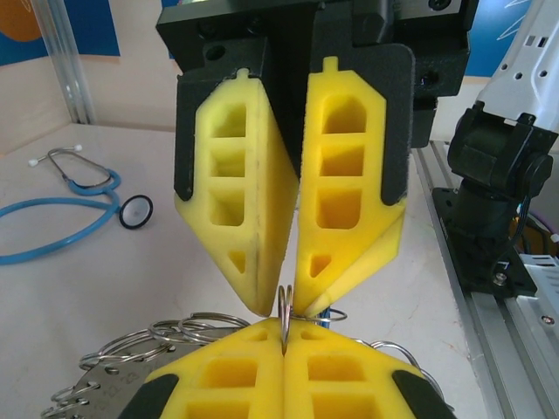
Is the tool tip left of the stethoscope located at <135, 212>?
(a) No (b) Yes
(a) No
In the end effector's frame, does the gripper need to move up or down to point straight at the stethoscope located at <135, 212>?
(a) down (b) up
(a) down
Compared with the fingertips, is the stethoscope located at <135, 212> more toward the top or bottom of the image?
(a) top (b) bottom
(a) top
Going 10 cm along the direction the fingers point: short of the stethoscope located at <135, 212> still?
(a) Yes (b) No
(a) Yes
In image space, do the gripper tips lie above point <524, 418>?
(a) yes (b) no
(a) yes
